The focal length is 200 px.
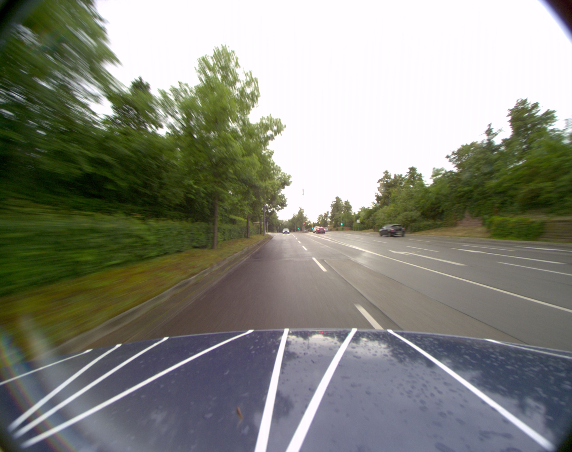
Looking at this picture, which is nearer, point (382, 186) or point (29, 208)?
point (29, 208)

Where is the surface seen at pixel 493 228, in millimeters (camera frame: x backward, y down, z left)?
(-14775, 32, -15184)

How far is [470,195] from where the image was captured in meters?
19.1

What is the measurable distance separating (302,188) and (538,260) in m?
60.4

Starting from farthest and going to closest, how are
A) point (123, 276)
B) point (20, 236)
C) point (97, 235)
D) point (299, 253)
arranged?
point (299, 253) > point (123, 276) > point (97, 235) > point (20, 236)

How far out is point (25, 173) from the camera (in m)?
6.27

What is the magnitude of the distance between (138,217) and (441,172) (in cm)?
2719

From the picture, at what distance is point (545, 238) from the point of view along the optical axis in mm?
11675

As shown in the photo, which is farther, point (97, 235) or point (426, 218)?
point (426, 218)

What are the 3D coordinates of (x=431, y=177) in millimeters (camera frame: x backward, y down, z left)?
(-23493, -5946, -16869)

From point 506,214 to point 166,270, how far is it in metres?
21.8

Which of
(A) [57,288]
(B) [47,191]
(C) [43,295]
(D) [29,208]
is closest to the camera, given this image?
(C) [43,295]

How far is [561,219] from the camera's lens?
11.1m

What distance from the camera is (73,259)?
3785 mm

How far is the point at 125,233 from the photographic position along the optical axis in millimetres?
4978

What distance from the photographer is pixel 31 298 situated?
10.5ft

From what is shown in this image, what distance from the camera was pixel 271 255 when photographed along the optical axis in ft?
39.8

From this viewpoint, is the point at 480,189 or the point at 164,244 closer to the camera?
the point at 164,244

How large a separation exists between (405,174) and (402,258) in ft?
215

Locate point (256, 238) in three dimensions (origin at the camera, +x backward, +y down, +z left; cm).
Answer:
(-2176, 111, 336)

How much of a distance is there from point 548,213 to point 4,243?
2243cm

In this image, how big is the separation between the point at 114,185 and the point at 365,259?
11.9 meters

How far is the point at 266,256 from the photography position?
11558 millimetres
